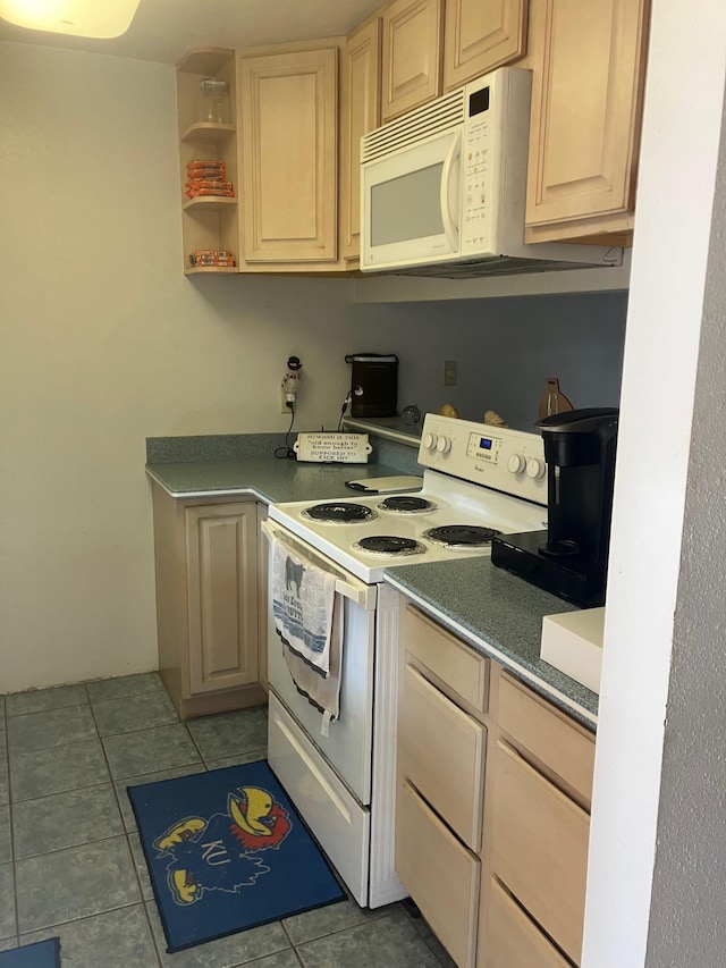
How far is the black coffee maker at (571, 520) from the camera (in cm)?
153.5
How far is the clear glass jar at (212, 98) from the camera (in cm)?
282.2
